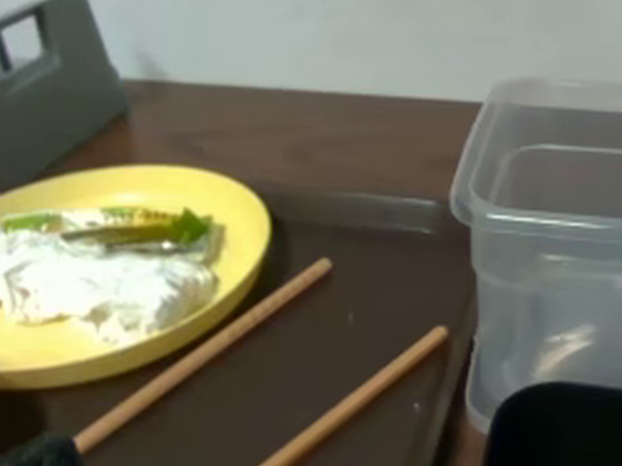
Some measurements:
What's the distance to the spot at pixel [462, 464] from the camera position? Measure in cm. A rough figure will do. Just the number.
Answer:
31
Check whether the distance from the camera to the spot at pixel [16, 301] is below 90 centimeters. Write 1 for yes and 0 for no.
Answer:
1
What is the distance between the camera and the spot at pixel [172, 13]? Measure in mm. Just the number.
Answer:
679
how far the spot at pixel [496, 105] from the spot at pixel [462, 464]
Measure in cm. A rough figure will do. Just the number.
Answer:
16
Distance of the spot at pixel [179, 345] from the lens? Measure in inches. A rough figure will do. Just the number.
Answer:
15
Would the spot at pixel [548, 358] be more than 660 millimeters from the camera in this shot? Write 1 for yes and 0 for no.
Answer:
0
